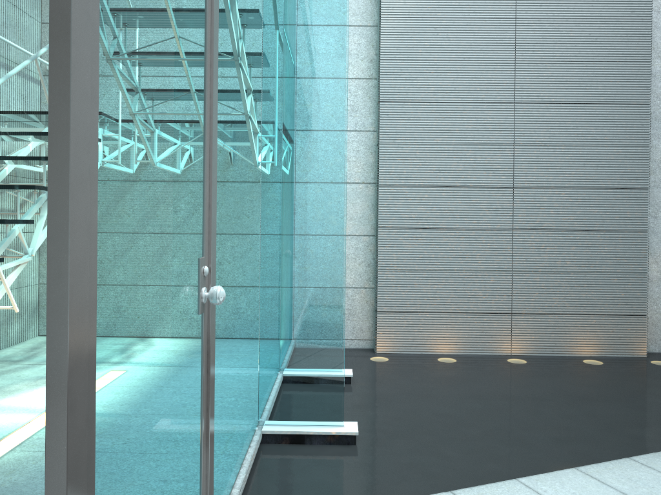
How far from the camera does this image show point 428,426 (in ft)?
8.89

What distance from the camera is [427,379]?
139 inches

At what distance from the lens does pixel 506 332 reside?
166 inches

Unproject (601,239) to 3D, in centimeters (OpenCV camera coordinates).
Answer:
(199, 9, 421)

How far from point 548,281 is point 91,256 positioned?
3.94 m

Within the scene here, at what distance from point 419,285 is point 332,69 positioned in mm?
2143

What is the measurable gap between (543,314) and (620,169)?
3.95ft

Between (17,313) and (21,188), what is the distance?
1948mm

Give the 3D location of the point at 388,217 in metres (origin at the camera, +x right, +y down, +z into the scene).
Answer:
(0.43, -0.08, 4.23)

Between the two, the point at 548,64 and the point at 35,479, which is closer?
the point at 35,479

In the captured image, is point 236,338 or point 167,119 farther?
point 236,338

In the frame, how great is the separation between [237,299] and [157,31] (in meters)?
1.09

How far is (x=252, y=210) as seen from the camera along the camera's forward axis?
2.28 m

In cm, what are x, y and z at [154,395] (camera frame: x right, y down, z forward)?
(-34, 32, 109)

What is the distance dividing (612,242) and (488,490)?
286cm

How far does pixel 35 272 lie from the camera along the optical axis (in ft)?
14.4

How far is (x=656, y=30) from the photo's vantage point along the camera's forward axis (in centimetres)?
438

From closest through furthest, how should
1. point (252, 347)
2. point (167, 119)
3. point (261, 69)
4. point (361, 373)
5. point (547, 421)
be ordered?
1. point (167, 119)
2. point (252, 347)
3. point (261, 69)
4. point (547, 421)
5. point (361, 373)

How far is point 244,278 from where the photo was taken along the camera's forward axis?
212 cm

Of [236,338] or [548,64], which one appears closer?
[236,338]

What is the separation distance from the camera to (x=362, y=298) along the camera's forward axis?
4.41 metres

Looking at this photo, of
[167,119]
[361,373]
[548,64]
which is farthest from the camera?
[548,64]

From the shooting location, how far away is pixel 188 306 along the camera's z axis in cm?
134
